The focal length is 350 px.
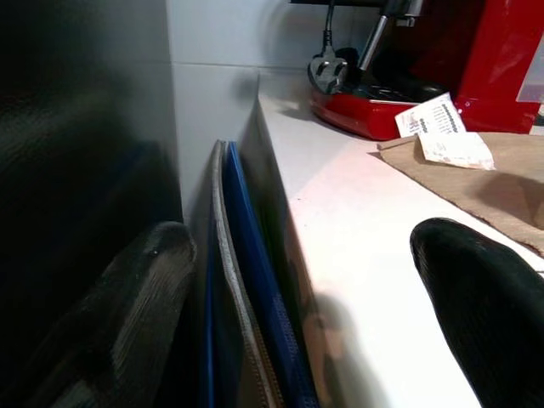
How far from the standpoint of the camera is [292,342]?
202 mm

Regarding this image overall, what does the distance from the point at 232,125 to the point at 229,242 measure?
347mm

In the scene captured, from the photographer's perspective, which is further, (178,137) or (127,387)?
(178,137)

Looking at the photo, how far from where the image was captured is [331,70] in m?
0.41

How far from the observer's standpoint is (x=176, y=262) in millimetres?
86

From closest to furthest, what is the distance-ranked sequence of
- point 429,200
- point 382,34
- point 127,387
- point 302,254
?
point 127,387 < point 302,254 < point 429,200 < point 382,34

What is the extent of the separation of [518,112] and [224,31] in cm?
43.1

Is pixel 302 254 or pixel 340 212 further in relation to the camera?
pixel 340 212

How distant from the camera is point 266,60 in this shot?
22.99 inches

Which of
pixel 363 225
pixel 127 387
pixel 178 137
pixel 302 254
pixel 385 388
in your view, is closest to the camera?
pixel 127 387

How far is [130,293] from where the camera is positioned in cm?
6.5

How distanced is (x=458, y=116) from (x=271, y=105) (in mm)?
265

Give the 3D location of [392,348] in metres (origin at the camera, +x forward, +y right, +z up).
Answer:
(0.146, 0.049, -0.060)

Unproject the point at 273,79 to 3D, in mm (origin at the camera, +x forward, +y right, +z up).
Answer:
(597, -6, 218)

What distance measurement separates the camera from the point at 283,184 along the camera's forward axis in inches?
10.89

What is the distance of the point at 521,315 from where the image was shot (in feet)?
0.20

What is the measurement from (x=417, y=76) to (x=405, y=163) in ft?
0.68

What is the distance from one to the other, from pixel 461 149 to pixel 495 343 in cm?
32.5

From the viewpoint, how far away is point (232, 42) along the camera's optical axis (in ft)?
1.84

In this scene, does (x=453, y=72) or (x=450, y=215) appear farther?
(x=453, y=72)

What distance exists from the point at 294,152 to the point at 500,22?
0.827ft

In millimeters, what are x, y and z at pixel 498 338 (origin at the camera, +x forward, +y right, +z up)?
(66, 43, -26)

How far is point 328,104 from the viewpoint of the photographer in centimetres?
43.2
